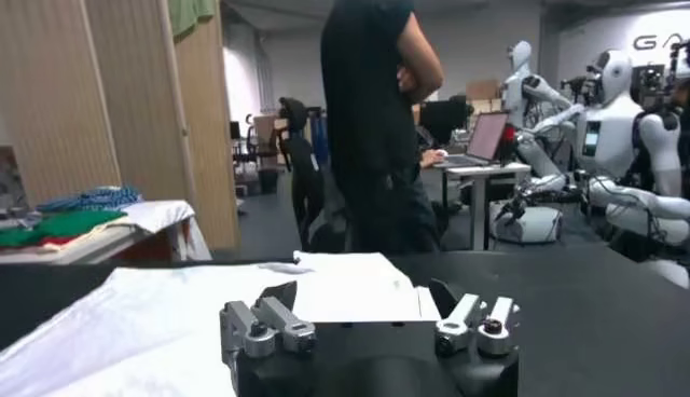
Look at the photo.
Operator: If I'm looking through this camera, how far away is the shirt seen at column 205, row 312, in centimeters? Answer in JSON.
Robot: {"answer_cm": 42.2}
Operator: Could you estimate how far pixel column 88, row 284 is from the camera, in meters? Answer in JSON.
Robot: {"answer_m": 0.505}
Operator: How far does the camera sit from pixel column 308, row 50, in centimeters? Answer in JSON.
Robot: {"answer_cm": 450.6}
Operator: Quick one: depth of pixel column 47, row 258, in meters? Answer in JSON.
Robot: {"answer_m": 0.587}
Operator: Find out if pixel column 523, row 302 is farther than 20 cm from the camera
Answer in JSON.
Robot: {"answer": true}
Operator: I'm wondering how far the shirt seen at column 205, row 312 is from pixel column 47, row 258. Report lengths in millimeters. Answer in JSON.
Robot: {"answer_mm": 371}
